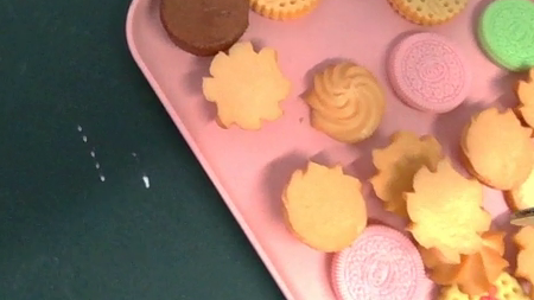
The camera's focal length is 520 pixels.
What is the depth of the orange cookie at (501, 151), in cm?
26.0
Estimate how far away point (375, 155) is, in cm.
24.6
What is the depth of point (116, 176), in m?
0.245
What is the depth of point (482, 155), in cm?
25.5
